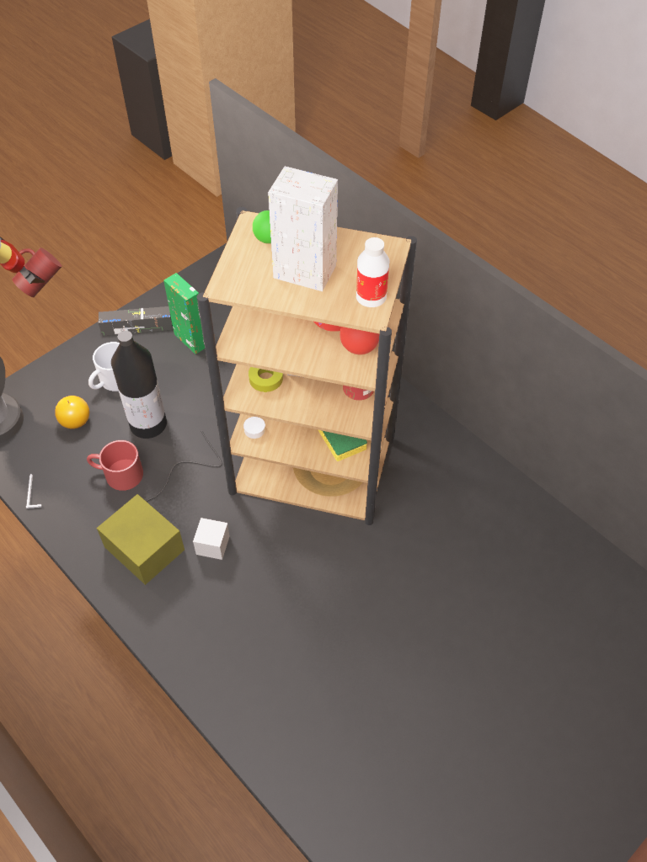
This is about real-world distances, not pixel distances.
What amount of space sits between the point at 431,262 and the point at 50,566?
153.1 cm

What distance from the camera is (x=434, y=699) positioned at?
5.731ft

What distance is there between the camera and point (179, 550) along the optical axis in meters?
1.919

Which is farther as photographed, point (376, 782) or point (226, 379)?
point (226, 379)

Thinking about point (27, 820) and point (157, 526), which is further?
point (157, 526)

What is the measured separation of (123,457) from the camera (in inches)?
81.04

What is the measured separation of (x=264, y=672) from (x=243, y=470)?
47.4cm

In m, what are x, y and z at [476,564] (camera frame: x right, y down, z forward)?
(0.326, 0.285, 1.916)

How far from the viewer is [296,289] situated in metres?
1.522

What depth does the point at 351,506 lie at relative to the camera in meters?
1.989

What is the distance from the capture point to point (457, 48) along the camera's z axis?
164.25 inches

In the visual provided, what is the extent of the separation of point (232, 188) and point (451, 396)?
31.16 inches

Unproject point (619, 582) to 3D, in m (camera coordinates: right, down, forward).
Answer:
(0.623, 0.318, 1.893)

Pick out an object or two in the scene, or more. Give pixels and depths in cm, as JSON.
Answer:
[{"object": "cube", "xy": [211, 539], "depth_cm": 188.5}]

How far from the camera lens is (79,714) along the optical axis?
7.977 feet

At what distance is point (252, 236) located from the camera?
1.598 m

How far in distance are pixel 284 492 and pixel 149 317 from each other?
60.3cm

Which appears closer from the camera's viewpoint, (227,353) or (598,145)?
(227,353)
